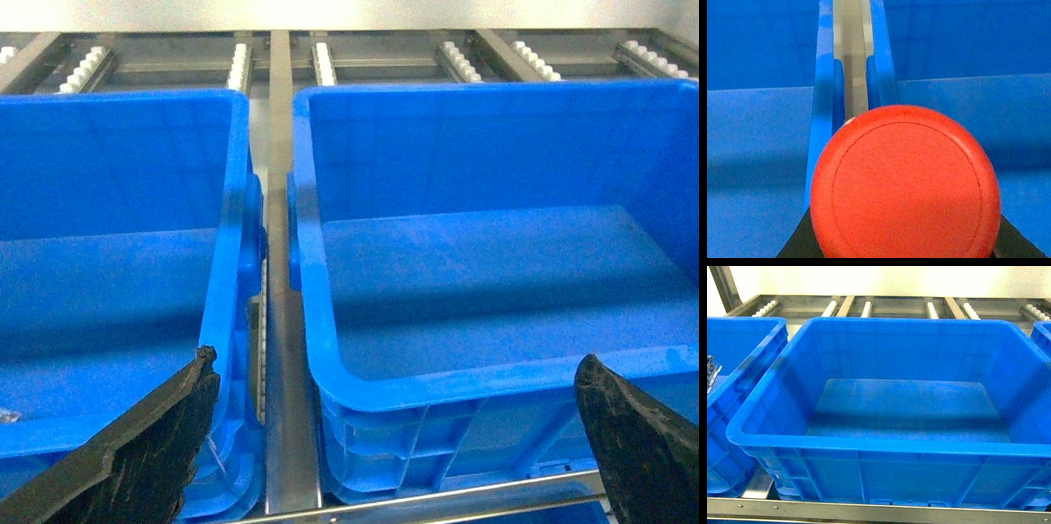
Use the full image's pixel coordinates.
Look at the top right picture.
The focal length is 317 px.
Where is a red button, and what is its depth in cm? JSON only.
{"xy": [904, 191], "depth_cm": 6.2}
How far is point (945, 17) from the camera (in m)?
0.385
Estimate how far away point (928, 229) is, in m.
0.060
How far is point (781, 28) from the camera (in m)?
0.378
